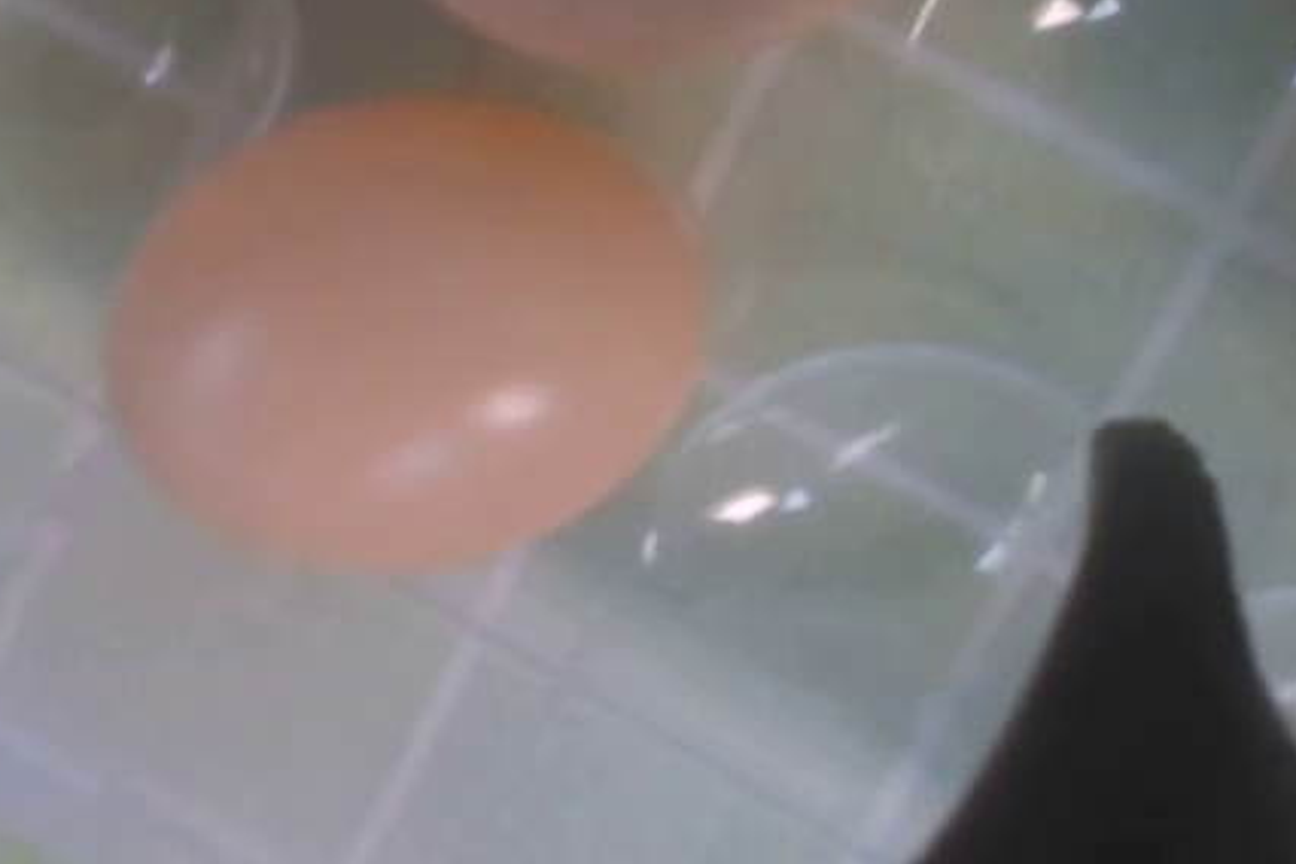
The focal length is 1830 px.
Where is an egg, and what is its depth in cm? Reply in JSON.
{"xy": [409, 336], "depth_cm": 14.4}
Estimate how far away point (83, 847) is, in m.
0.221
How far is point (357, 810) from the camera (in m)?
0.213
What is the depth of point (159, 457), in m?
0.151
